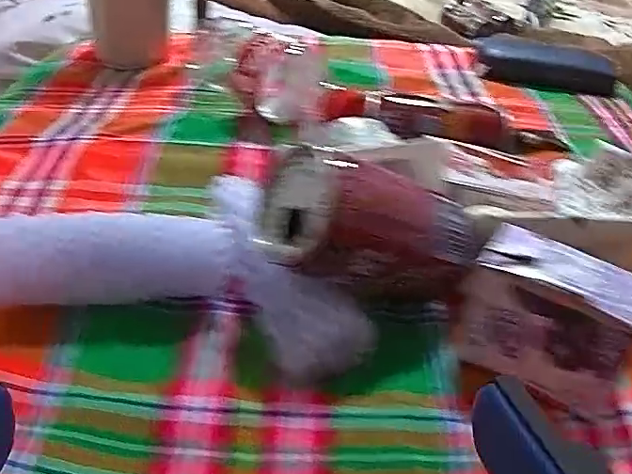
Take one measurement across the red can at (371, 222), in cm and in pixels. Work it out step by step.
Actual span ≈ 4.8 cm
Opposite edges: (347, 286), (392, 169)
Span in the image = √((392 - 347)² + (286 - 169)²) = 125 px
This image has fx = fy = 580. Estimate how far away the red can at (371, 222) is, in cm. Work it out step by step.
Distance from the camera = focal length × actual span / span in the image = 580 × 4.8 / 125 = 22.3 cm
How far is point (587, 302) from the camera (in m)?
0.177
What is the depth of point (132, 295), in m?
0.247
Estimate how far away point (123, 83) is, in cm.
47.5
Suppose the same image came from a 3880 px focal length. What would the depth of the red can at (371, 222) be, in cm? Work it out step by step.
Distance from the camera = focal length × actual span / span in the image = 3880 × 4.8 / 125 = 149.0 cm
